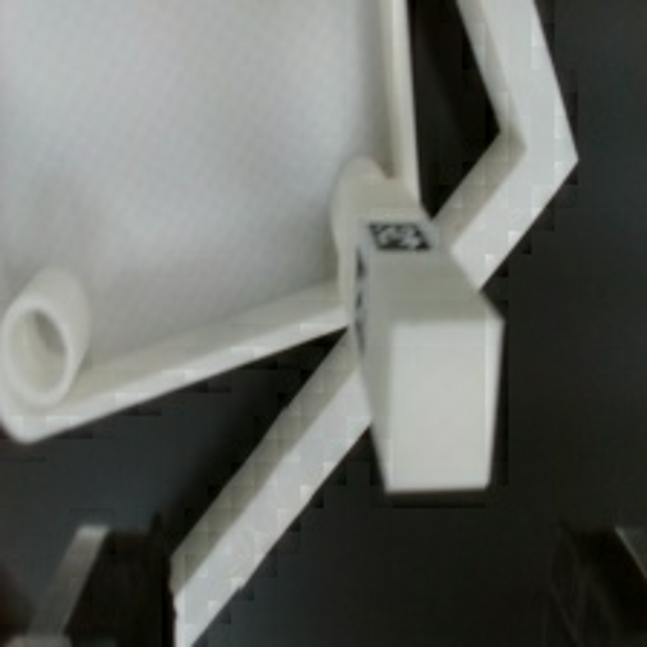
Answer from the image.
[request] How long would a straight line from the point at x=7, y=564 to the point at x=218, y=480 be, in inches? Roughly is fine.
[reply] 5 inches
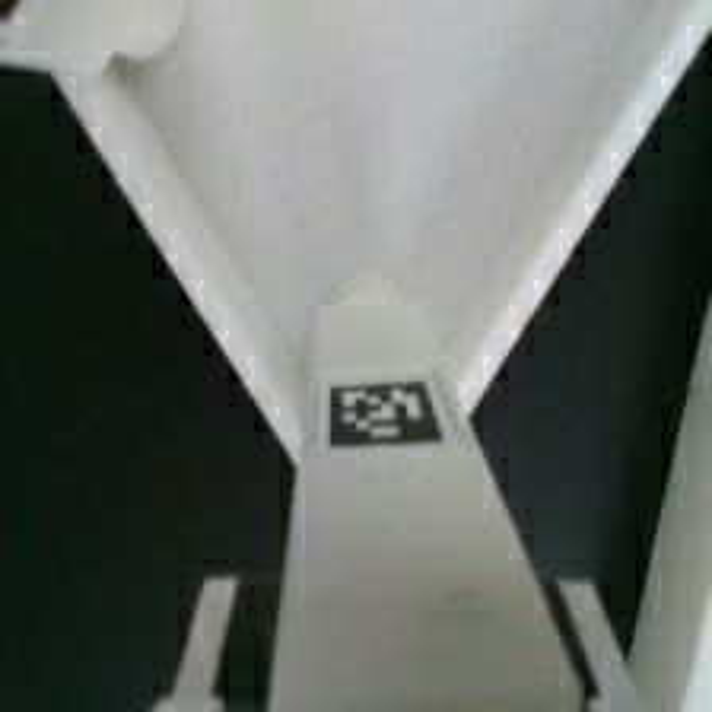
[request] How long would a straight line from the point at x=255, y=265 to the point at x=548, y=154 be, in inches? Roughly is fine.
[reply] 4 inches
